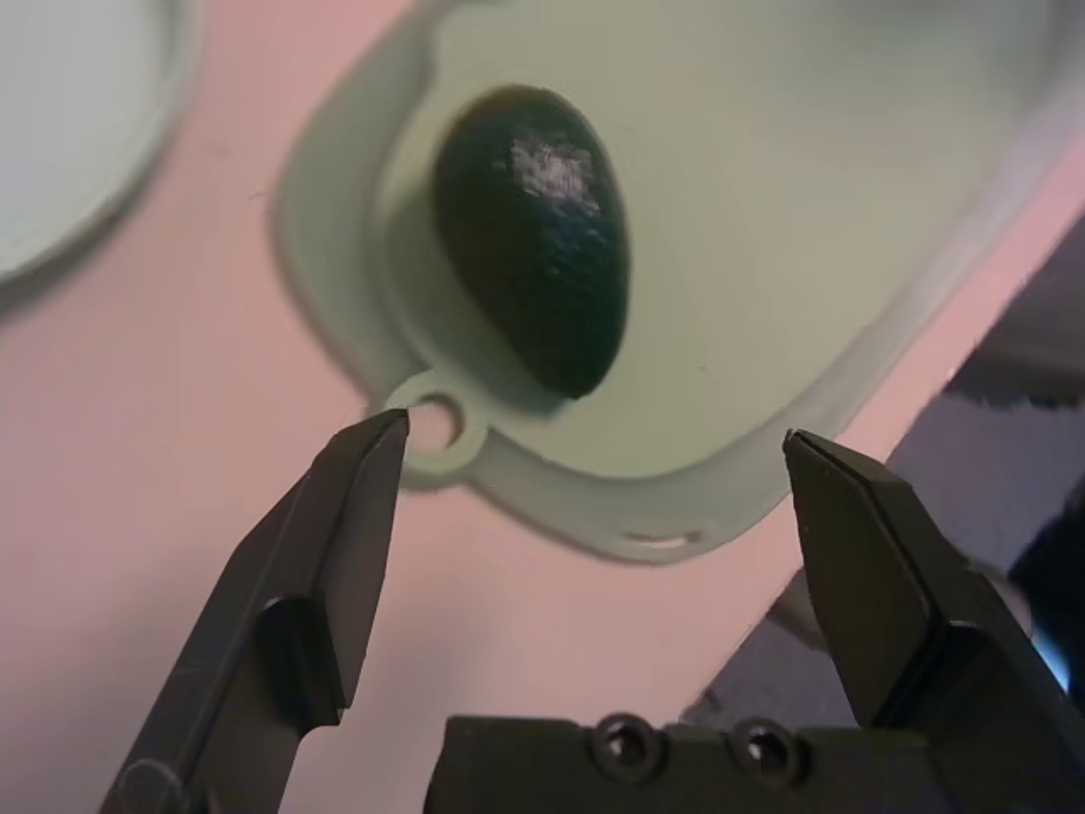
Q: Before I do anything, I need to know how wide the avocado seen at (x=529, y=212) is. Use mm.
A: That'd be about 55 millimetres.
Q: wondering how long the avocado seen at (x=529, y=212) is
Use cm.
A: Approximately 9.4 centimetres.
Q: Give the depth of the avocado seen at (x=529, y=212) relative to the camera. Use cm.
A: Its depth is about 19.6 centimetres.
